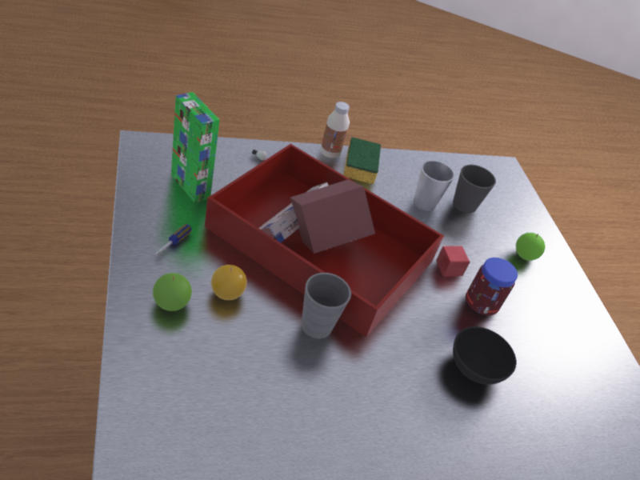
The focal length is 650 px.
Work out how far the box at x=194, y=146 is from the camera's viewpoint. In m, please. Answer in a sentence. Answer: The camera is 1.22 m from the box at x=194, y=146.
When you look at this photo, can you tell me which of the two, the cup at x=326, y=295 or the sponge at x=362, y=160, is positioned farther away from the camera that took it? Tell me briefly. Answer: Probably the sponge.
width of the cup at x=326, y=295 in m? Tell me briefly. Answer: 0.07 m, roughly.
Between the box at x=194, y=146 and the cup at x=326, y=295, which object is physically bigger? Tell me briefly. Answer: The box, by longest dimension.
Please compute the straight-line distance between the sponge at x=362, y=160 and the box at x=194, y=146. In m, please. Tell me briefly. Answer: 0.41 m or so.
